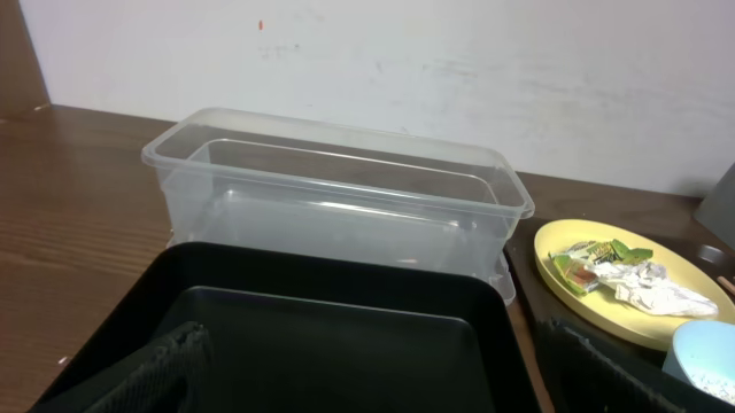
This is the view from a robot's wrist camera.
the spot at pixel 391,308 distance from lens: 0.324 meters.
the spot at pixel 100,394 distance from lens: 0.063 meters.
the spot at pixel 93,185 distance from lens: 0.432 meters.
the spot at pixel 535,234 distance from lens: 0.415 meters.
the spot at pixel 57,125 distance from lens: 0.556 meters.
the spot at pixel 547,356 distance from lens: 0.084 meters.
